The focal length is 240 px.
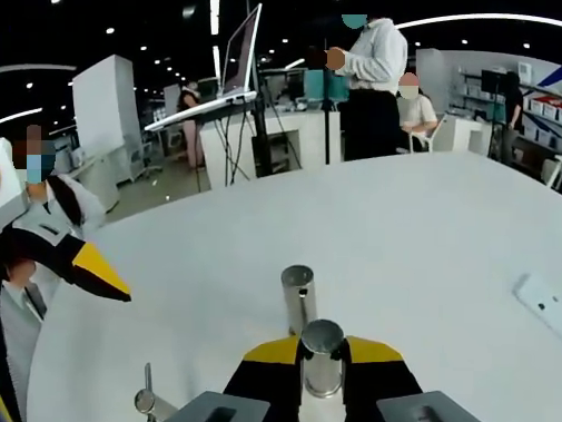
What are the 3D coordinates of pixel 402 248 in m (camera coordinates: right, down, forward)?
(0.136, 0.041, 0.237)

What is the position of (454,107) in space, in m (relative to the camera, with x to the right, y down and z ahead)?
(4.023, -2.651, 4.123)

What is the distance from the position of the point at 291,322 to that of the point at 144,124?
5.21m

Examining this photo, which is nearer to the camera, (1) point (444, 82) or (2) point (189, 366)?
(2) point (189, 366)

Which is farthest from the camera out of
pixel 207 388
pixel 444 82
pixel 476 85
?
pixel 444 82

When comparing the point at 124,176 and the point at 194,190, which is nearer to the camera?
the point at 194,190

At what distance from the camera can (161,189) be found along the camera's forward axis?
2.98 m

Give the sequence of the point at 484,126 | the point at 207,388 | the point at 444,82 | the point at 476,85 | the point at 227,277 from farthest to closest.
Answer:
1. the point at 444,82
2. the point at 476,85
3. the point at 484,126
4. the point at 227,277
5. the point at 207,388

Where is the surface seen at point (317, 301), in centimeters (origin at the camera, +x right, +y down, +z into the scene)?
(3.1, 7.8, 19.1)

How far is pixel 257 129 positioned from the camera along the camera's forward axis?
2.425 ft

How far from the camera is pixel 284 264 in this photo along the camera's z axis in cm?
24.2

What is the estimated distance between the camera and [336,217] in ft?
1.03

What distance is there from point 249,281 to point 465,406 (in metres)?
0.22

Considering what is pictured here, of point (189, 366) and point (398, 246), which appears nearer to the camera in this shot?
point (189, 366)

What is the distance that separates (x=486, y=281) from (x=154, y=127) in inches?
24.40

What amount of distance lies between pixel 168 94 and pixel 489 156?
598.6 centimetres

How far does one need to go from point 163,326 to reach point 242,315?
8.0 cm

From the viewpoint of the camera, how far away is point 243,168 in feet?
6.24

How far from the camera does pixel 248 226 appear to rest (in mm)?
321

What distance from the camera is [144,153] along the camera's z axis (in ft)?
12.77

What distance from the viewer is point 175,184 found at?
3.08m

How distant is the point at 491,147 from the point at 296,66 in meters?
4.04

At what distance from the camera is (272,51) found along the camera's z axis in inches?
167.92
